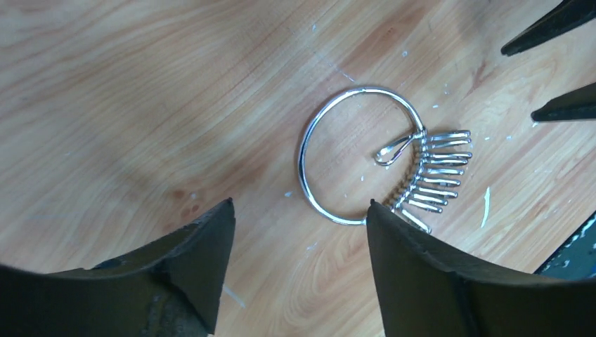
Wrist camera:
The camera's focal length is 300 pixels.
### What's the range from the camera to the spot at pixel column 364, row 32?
16.1 cm

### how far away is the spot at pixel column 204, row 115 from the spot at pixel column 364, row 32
9.4 cm

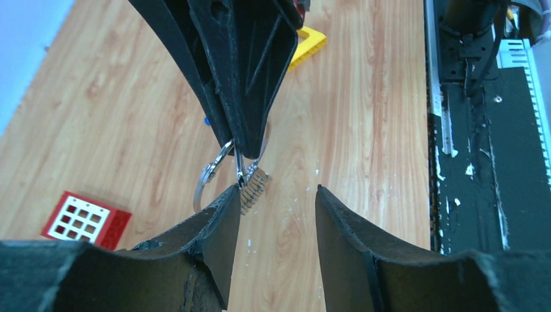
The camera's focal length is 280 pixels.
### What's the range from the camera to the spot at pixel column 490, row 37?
39.1 cm

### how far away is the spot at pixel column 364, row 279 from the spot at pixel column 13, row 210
57.5 cm

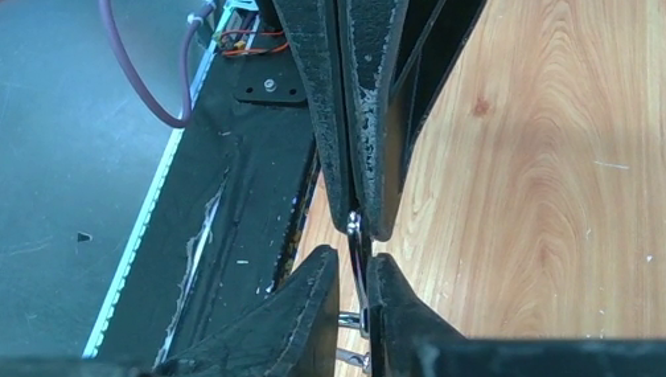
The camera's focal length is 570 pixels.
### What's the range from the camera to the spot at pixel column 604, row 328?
33.5 cm

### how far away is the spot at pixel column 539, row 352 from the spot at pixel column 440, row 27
13.4 cm

